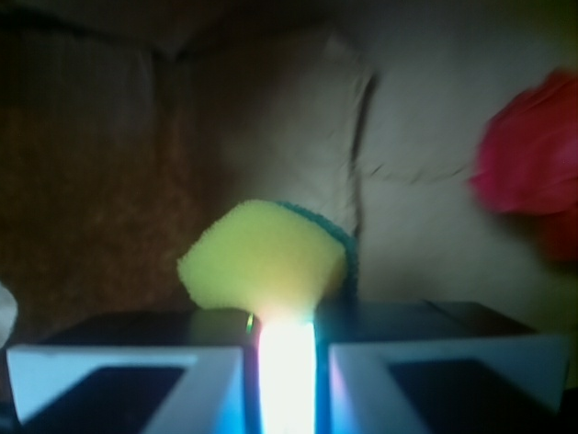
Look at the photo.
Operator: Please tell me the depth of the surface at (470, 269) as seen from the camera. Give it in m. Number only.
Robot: 0.124
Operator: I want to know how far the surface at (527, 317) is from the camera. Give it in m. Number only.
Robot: 0.116
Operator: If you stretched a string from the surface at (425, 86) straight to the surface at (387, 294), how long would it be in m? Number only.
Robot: 0.093
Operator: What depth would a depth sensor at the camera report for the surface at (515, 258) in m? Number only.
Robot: 0.117
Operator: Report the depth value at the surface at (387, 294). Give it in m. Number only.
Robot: 0.140
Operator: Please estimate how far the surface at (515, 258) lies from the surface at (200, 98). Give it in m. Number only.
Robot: 0.182
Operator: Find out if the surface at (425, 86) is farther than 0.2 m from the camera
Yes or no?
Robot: No.
